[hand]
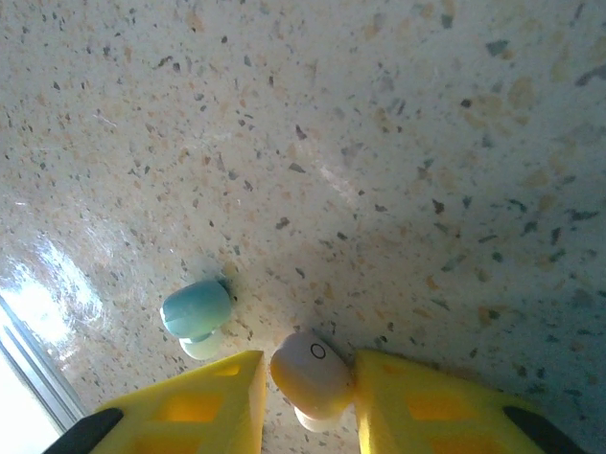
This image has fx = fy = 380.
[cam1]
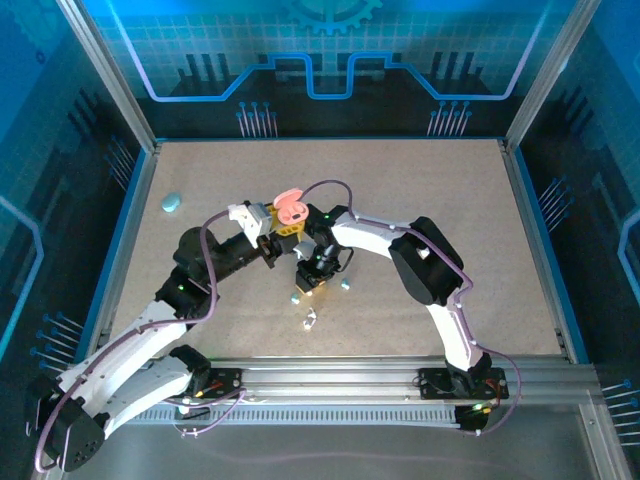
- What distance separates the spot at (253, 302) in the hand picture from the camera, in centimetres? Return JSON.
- {"result_cm": 10.3}
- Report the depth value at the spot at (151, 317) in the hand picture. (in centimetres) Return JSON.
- {"result_cm": 13.3}
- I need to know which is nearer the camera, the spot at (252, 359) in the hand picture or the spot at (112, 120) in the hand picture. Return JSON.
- {"result": "spot at (252, 359) in the hand picture"}
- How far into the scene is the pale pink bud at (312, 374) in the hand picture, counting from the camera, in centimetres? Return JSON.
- {"result_cm": 8.8}
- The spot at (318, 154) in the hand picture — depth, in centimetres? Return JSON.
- {"result_cm": 7.7}
